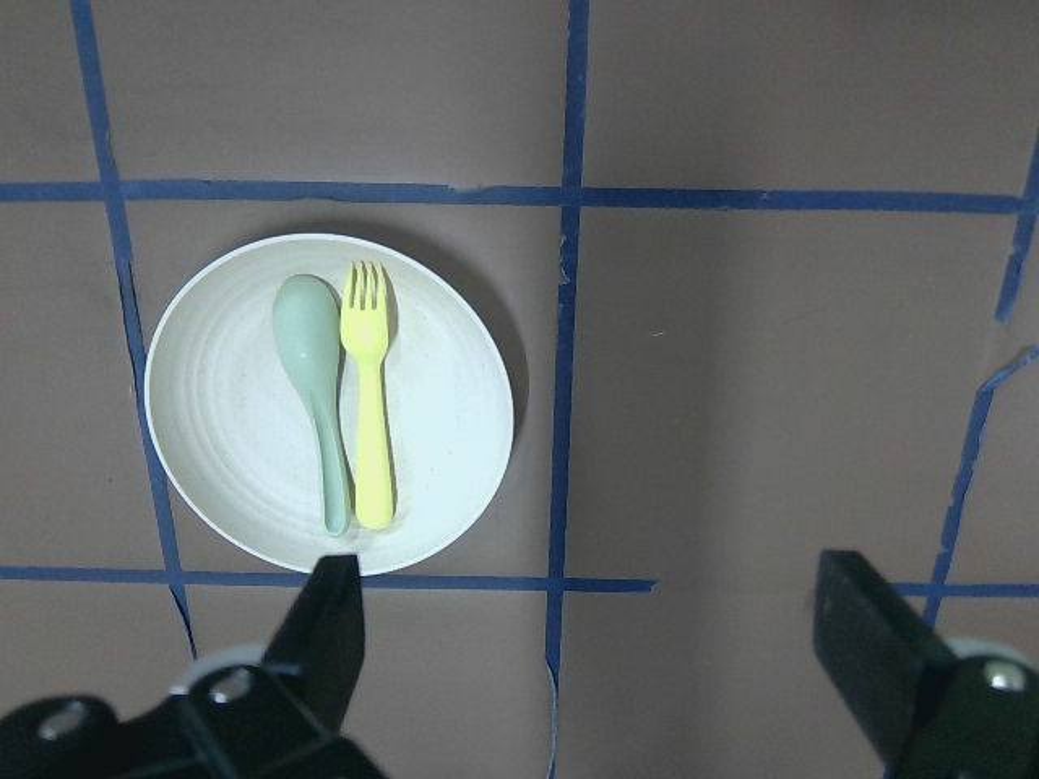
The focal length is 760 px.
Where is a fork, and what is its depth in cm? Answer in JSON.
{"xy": [366, 317], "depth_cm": 40.3}
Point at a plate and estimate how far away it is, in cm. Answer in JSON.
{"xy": [229, 426], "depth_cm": 44.0}
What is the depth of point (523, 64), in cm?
37.3
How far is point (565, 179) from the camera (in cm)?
39.2
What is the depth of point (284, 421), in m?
0.442
